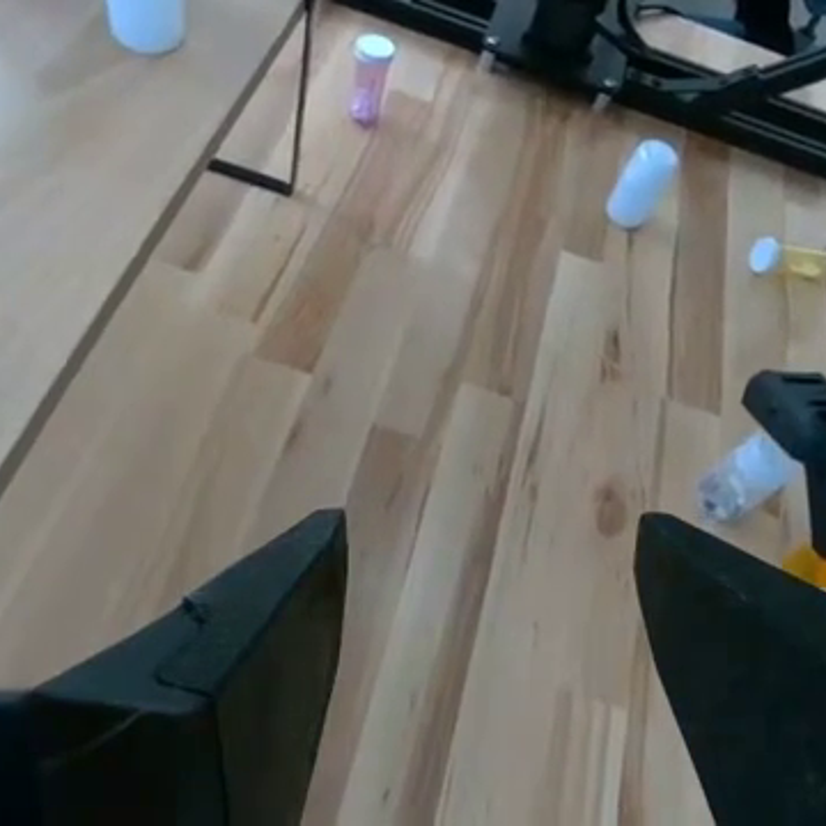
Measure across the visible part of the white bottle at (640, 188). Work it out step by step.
True span ≈ 6.8 cm
Edges: (621, 225), (665, 142)
Span in pixels = √((665 - 621)² + (225 - 142)²) = 94 px
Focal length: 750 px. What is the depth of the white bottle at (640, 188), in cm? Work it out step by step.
Distance = focal length × true span / span in pixels = 750 × 6.8 / 94 = 54.3 cm
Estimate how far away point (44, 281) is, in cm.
27.3
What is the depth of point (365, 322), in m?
0.482
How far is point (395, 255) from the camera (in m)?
0.517
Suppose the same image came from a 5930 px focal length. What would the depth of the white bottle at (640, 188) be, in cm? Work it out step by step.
Distance = focal length × true span / span in pixels = 5930 × 6.8 / 94 = 429.0 cm
